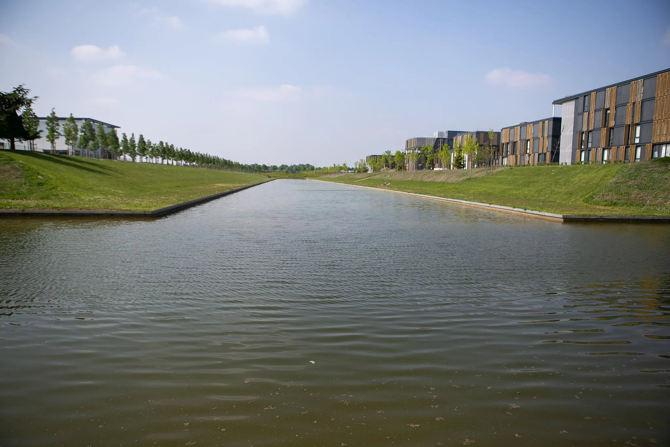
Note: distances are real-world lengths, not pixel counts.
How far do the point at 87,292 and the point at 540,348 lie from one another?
7.53 m

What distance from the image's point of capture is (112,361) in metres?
5.03

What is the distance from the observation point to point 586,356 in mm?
5336

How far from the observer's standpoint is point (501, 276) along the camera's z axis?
30.7 ft

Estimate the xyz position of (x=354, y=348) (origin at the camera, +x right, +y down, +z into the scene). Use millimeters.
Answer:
(242, 1577, 5430)

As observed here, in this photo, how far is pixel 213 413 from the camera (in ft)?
13.0

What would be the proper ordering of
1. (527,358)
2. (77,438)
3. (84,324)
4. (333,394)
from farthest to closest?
(84,324) → (527,358) → (333,394) → (77,438)

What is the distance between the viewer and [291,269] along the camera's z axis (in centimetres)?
980

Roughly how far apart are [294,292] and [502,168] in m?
52.1

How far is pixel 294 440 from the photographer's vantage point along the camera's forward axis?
3.60m

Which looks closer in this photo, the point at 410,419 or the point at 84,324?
the point at 410,419

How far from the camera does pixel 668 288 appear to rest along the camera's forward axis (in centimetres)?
862

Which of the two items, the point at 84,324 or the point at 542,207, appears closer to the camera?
the point at 84,324

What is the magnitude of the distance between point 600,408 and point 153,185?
45.1 metres

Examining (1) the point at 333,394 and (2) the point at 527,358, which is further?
(2) the point at 527,358

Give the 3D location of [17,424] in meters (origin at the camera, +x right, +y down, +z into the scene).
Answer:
(-2.79, 1.77, 3.77)

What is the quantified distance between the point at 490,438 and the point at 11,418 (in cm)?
424

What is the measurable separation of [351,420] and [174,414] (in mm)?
1630

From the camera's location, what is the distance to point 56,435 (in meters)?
3.64

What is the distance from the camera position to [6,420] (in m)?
3.83

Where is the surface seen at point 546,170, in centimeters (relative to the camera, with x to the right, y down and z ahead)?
(2150, -543, 4369)

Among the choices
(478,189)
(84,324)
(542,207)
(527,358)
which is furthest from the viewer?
(478,189)

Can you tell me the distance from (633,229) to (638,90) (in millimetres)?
38939
